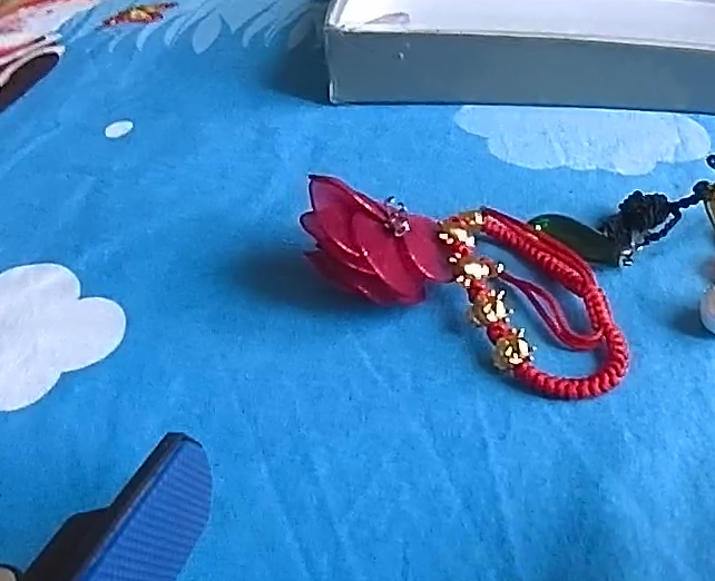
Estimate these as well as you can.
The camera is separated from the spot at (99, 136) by 27.4 cm.
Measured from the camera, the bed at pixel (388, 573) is 13.1 cm away.
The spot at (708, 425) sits 14.8 cm from the camera.
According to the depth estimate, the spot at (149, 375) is 17.5 cm from the camera.
